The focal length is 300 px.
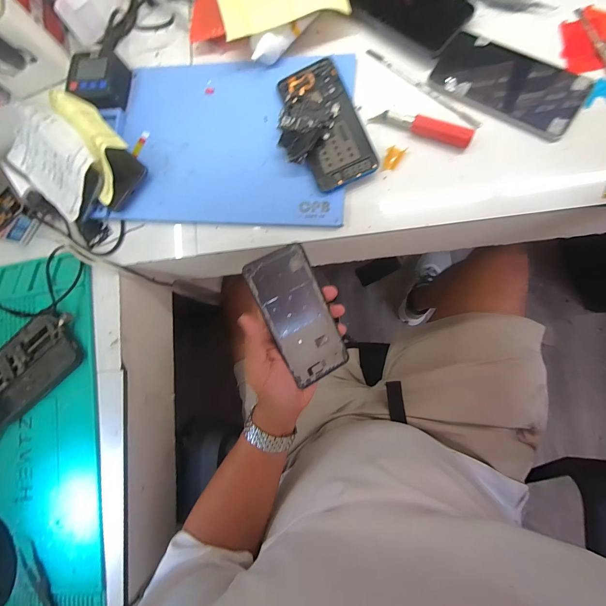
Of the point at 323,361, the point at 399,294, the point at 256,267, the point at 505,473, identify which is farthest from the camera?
the point at 399,294

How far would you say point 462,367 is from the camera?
0.501m

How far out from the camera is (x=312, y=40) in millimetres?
392

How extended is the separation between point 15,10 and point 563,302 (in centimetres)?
139.1

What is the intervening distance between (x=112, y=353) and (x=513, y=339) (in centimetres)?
59.4

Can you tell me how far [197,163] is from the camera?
1.289ft

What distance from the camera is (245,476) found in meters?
0.389

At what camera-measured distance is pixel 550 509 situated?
2.963 feet

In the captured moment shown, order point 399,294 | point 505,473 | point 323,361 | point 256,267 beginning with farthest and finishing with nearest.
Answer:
point 399,294 > point 505,473 > point 323,361 > point 256,267

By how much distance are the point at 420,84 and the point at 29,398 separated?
2.049 ft

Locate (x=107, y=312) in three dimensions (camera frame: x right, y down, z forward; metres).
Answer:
(-0.260, 0.013, 0.400)

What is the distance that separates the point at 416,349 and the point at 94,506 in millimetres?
517

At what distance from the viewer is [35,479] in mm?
393

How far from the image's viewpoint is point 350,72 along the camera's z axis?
366 mm

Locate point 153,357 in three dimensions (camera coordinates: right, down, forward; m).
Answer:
(-0.223, 0.081, 0.450)

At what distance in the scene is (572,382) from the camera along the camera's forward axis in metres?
0.889

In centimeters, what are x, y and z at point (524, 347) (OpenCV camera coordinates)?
(35.7, 7.1, 48.4)

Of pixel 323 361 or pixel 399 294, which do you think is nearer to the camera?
pixel 323 361

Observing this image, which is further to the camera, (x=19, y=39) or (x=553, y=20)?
(x=19, y=39)

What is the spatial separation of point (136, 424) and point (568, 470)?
59.2 cm

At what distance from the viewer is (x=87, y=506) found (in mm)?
374

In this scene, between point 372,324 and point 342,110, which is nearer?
point 342,110

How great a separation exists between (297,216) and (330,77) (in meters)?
0.180
